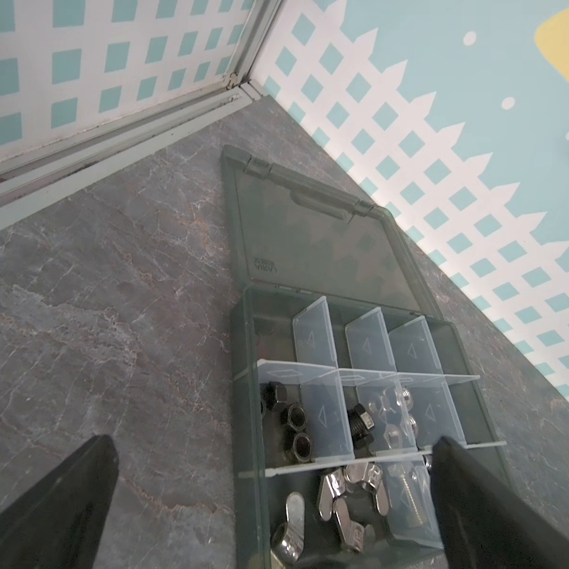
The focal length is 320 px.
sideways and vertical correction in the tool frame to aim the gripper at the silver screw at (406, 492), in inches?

4.7 in to the right / 7.5 in down

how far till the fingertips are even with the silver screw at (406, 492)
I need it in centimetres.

~10.3 cm

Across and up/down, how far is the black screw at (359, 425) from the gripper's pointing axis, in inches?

3.3 in to the right / 6.1 in down

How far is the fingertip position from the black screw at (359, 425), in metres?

~0.225 m

